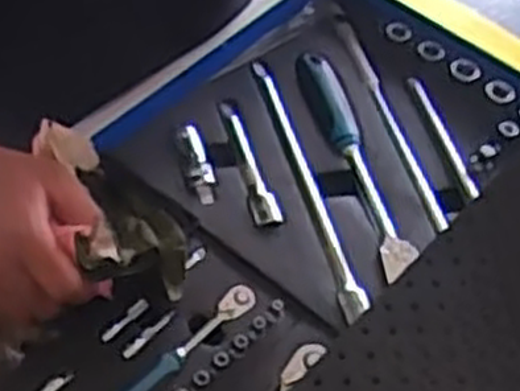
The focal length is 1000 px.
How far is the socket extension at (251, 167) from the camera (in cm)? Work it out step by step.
Opposite edges: (227, 101), (272, 230)
Physical size ≈ 10.0 cm
Size in the image = √((272 − 227)² + (230 − 101)²) = 137 px
Depth = focal length × physical size / size in the image = 1000 × 10.0 / 137 = 73.0 cm
